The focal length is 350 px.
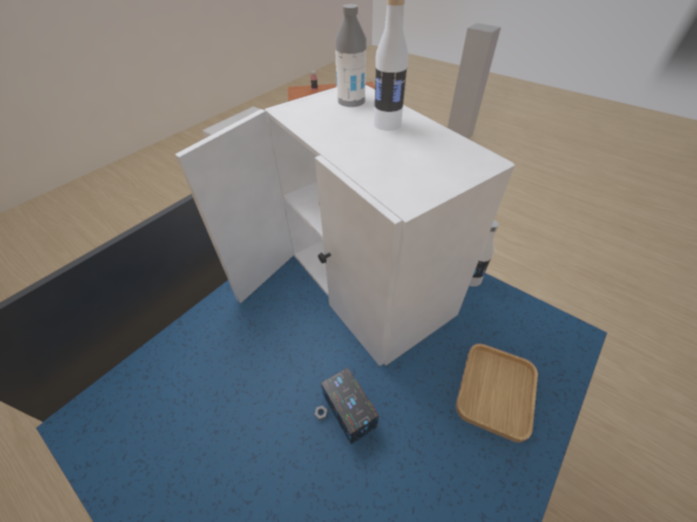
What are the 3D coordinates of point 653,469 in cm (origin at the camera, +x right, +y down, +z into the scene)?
(134.8, 92.1, 154.7)

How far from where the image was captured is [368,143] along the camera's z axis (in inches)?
27.62

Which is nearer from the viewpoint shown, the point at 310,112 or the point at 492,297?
the point at 310,112

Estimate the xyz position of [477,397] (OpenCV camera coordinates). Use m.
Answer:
(0.310, 0.329, 0.845)

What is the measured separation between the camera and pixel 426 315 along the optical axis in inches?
33.66

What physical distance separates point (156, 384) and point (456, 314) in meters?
0.818

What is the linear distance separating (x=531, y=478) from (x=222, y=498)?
64.1cm

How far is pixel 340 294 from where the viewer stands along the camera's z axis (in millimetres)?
910

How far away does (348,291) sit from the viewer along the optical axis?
0.847 meters

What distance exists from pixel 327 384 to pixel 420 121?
620 millimetres

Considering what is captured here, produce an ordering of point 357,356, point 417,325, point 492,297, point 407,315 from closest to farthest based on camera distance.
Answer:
point 407,315, point 417,325, point 357,356, point 492,297

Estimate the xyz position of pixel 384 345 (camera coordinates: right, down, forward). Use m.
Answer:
(0.086, 0.202, 0.833)

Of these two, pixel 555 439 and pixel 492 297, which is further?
pixel 492 297

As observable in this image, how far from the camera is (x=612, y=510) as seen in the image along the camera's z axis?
1.451 m

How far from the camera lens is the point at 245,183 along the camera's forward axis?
2.802 ft

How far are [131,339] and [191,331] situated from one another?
0.633ft

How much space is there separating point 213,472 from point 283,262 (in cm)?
60.1

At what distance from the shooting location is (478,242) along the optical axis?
0.766 meters

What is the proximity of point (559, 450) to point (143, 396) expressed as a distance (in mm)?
976

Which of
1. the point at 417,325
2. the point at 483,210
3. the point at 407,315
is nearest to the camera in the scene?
the point at 483,210

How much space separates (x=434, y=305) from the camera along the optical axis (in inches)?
33.32

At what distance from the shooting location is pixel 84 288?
2.749 ft
